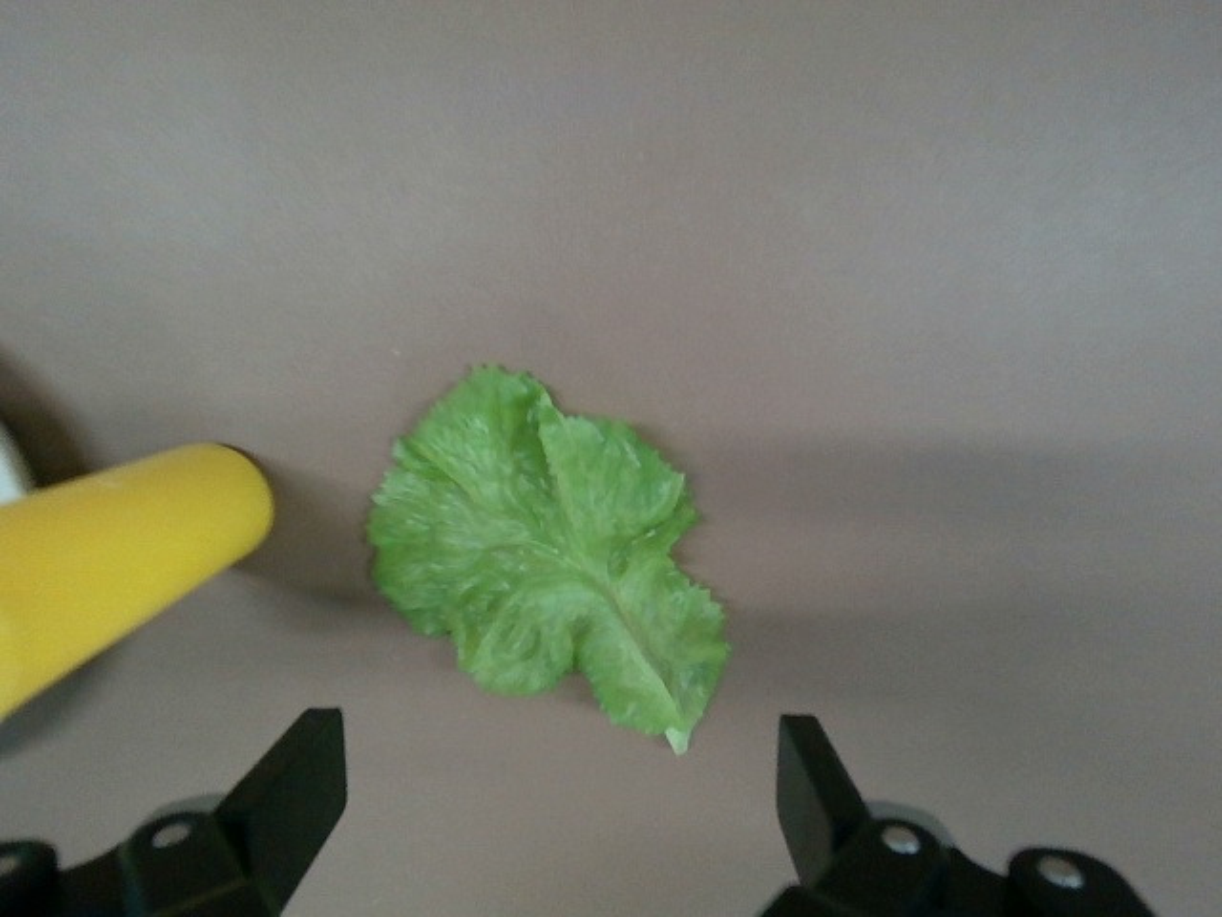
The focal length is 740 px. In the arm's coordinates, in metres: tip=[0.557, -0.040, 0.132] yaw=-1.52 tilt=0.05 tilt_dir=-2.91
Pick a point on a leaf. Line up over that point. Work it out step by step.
Leaf: at (527, 524)
Going straight down, the gripper lands at: (580, 567)
Error right in the image ≈ -0.020 m
Error up in the image ≈ 0.017 m
Image right, in the arm's axes = (cos(yaw), sin(yaw)) = (cos(-1.52), sin(-1.52)) = (0.051, -0.999)
Image up, in the arm's axes = (-sin(yaw), cos(yaw)) = (0.999, 0.051)
Move = error right * image right + error up * image up = -0.020 * (0.051, -0.999) + 0.017 * (0.999, 0.051) = (0.016, 0.021) m
New position = tip + move = (0.557, -0.040) + (0.016, 0.021) = (0.573, -0.019) m
Distance to move = sqrt(0.016^2 + 0.021^2) = 0.026 m
Lined up to begin with (within 0.02 m)? 0.026 >= 0.02, so no
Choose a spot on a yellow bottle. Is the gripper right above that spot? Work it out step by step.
Yellow bottle: at (107, 545)
Going straight down, the gripper lands at: (580, 567)
Error right in the image ≈ -0.120 m
Error up in the image ≈ 0.035 m
Image right, in the arm's axes = (cos(yaw), sin(yaw)) = (cos(-1.52), sin(-1.52)) = (0.051, -0.999)
Image up, in the arm's axes = (-sin(yaw), cos(yaw)) = (0.999, 0.051)
Move = error right * image right + error up * image up = -0.120 * (0.051, -0.999) + 0.035 * (0.999, 0.051) = (0.029, 0.122) m
New position = tip + move = (0.557, -0.040) + (0.029, 0.122) = (0.586, 0.082) m
Distance to move = sqrt(0.029^2 + 0.122^2) = 0.125 m
Lined up (within 0.02 m)? 0.125 >= 0.02, so no
